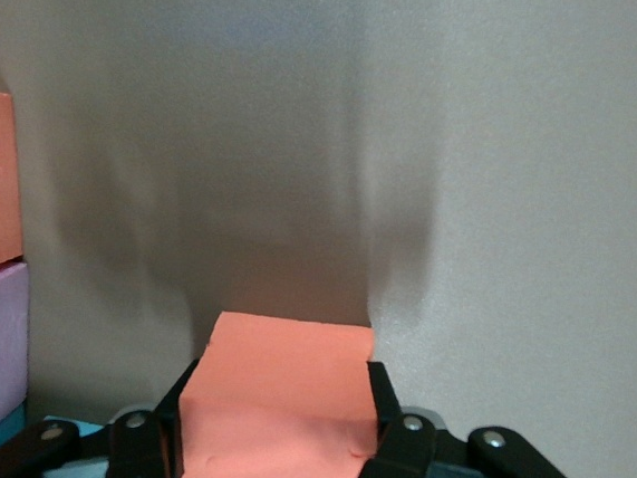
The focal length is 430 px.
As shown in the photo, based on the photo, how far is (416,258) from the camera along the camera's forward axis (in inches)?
6.52

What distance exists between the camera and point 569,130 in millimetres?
152

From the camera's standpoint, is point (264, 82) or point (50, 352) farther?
point (50, 352)

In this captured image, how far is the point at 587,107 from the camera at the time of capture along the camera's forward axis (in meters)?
0.150

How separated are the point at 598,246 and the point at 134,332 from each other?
0.185 meters

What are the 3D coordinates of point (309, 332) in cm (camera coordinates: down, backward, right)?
(3.5, -16.3, -0.3)

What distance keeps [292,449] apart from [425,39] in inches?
5.37

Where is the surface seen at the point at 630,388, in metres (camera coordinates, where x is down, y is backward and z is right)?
(0.061, -0.177, 0.127)

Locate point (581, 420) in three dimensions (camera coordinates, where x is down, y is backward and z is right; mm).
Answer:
(76, -181, 110)

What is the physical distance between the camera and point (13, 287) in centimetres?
16.6

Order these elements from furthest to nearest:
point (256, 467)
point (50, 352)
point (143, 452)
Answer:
point (50, 352)
point (256, 467)
point (143, 452)

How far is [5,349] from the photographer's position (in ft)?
0.541

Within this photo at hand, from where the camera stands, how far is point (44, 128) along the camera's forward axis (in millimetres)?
158

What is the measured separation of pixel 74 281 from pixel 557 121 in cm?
19.3

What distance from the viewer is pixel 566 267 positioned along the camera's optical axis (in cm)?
16.5

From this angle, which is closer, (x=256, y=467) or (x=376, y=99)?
(x=256, y=467)

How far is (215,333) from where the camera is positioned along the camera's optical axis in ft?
0.506

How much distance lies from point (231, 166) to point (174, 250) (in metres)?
0.040

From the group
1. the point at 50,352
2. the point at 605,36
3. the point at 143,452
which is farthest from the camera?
the point at 50,352

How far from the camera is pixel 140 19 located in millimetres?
147

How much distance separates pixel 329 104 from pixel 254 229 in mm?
54

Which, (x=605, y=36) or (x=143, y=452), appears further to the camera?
(x=605, y=36)

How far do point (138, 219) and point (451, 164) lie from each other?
11.9cm
